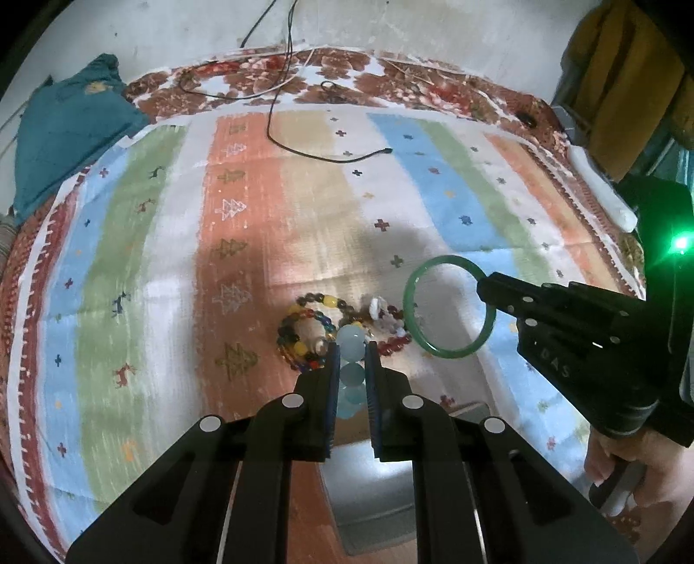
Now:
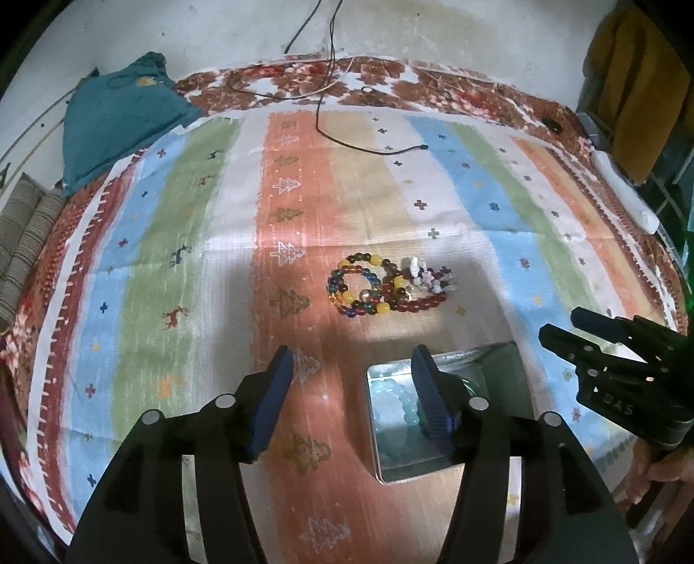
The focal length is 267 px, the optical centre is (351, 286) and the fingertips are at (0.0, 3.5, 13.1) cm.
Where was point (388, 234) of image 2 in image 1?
[345, 266]
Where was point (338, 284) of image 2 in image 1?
[288, 335]
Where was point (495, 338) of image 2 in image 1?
[466, 382]
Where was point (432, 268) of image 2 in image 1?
[395, 306]
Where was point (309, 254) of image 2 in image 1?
[255, 298]
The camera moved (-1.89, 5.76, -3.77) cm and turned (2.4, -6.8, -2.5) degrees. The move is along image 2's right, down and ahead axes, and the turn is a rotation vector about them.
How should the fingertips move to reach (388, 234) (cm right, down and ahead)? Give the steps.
Same point in image 1: (345, 266)
Lens distortion: small
Corrected for the turn = (345, 266) rotated by (-2.4, 6.8, 2.5) degrees = (377, 278)
Disparity in y = 278 - 234 = 44 px
Pixels from centre = 278 - 286 = -8 px
Depth = (focal length * move down - pixels from centre * move ahead) / disparity = (267 * 5.76 - (-8) * (-3.77)) / 44 = (1537.92 - 30.16) / 44 = 1507.76 / 44 = 34.3 cm
Right of the camera = (x - centre x) * depth / focal length = (388 - 351) * 34.3 / 267 = 4.8 cm
Down from the camera = (y - centre y) * depth / focal length = (234 - 286) * 34.3 / 267 = -6.7 cm
From the fingertips = (right, down, depth) - fingertips = (4.8, -6.7, 34.3) - (0.0, 3.5, 13.1) = (4.8, -10.2, 21.2) cm
Between the fingers? no
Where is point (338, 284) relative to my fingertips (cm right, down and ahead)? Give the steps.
Same point in image 1: (288, 335)
Lens distortion: small
Corrected for the turn = (288, 335) rotated by (-2.4, 6.8, 2.5) degrees = (318, 343)
Disparity in y = 343 - 284 = 59 px
Pixels from centre = 343 - 286 = 57 px
Depth = (focal length * move down - pixels from centre * move ahead) / disparity = (267 * 5.76 - 57 * (-3.77)) / 59 = (1537.92 - (-214.89)) / 59 = 1752.81 / 59 = 29.7 cm
Right of the camera = (x - centre x) * depth / focal length = (338 - 351) * 29.7 / 267 = -1.4 cm
Down from the camera = (y - centre y) * depth / focal length = (284 - 286) * 29.7 / 267 = -0.2 cm
From the fingertips = (right, down, depth) - fingertips = (-1.4, -0.2, 29.7) - (0.0, 3.5, 13.1) = (-1.4, -3.7, 16.6) cm
Between the fingers? no
